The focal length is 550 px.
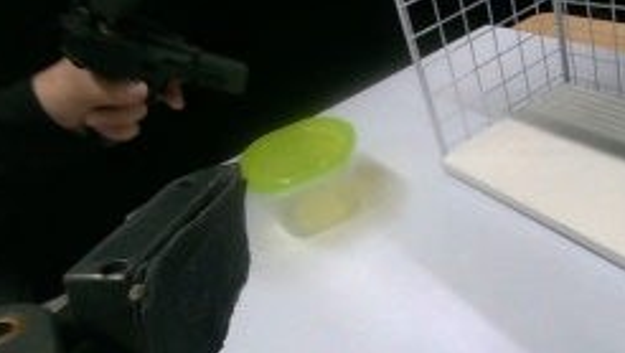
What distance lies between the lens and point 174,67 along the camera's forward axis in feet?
1.531

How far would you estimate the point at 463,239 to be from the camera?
1.280ft

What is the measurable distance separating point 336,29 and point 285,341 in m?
0.975

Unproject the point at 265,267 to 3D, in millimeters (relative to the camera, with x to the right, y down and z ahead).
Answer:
(-35, 73, 453)

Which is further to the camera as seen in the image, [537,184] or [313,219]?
[313,219]

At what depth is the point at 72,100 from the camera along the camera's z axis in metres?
0.476

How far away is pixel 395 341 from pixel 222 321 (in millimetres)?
273

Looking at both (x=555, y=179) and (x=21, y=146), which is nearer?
(x=555, y=179)

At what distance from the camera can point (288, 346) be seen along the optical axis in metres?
0.372

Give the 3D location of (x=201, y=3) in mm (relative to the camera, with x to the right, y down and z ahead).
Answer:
(-212, -341, 1132)

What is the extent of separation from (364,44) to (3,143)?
0.912 m

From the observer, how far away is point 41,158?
1.667ft

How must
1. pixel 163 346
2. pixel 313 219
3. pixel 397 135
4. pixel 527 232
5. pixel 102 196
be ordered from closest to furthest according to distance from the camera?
pixel 163 346
pixel 527 232
pixel 313 219
pixel 397 135
pixel 102 196

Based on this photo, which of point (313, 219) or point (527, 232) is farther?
point (313, 219)

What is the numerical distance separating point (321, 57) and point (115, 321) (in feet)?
3.967

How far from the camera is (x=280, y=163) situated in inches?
18.44

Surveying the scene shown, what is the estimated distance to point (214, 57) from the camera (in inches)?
19.09

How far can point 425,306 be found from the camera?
354 mm

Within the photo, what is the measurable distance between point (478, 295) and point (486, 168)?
12.4 cm

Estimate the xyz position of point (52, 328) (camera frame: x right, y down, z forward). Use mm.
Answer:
(-28, 17, 66)

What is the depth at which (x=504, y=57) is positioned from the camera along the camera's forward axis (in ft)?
2.014

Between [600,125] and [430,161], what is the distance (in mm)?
148

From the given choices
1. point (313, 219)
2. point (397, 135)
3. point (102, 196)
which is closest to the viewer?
point (313, 219)
